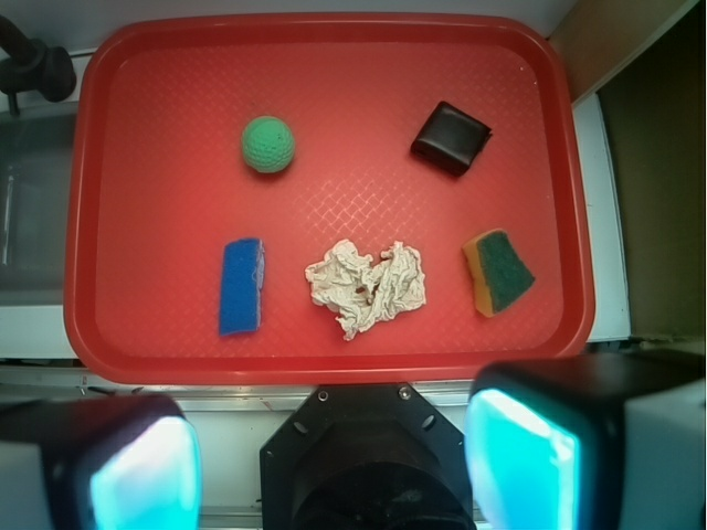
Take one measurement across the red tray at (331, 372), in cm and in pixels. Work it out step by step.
Physical span ≈ 41.6 cm
Opposite edges: (71, 199), (582, 199)
Span in pixels = 582 − 71 = 511 px
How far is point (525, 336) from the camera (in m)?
0.291
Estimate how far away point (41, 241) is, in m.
0.297
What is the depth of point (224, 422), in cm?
28.4
